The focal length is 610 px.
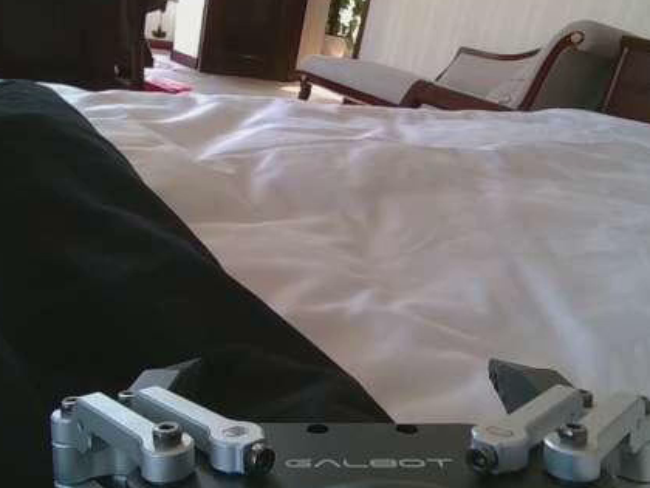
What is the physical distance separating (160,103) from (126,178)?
357 mm

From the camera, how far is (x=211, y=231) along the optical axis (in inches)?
14.45

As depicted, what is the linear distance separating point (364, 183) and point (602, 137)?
2.312 ft

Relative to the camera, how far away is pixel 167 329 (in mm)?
241

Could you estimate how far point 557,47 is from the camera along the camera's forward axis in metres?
2.71

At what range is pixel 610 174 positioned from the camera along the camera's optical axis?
749 mm

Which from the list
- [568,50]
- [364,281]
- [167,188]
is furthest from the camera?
[568,50]

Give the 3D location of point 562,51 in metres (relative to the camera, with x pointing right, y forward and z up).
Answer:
(1.071, 2.711, 0.867)

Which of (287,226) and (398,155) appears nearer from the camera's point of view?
(287,226)

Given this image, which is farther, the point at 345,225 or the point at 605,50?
the point at 605,50

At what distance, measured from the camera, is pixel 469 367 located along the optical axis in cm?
29.0

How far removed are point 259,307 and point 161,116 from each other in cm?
40.1

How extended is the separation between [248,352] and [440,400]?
8.7 cm

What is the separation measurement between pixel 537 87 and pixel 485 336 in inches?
108.81

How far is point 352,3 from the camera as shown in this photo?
5.33 metres

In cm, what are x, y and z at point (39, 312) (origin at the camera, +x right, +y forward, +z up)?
(-11.4, 24.0, -2.7)

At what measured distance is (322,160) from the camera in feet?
1.73

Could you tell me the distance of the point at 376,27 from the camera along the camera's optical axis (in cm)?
443.8

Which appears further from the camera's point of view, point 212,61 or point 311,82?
point 212,61

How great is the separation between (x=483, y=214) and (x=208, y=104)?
0.36 m

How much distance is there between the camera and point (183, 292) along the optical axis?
0.26m

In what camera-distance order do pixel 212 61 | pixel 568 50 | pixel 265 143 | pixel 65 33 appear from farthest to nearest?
pixel 212 61
pixel 65 33
pixel 568 50
pixel 265 143

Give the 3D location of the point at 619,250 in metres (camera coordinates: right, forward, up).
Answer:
(0.235, 0.482, -0.005)
